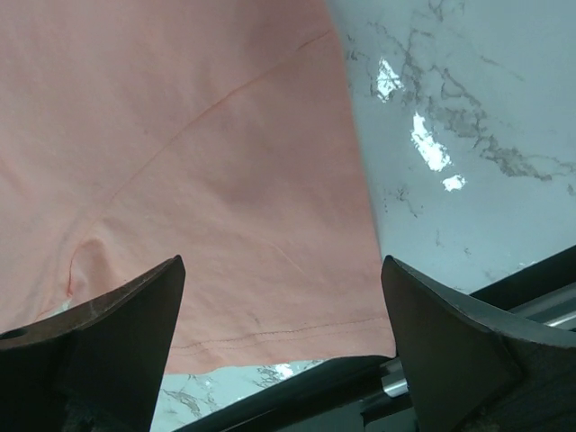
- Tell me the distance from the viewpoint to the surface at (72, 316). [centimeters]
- 8.6 cm.
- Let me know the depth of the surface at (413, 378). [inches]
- 4.5 in.
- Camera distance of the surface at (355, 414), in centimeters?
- 24.1 cm.
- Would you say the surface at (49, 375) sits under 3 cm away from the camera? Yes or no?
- No.
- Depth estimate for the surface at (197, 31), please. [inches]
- 6.1 in.
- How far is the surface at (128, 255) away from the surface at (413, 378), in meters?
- 0.171 m.
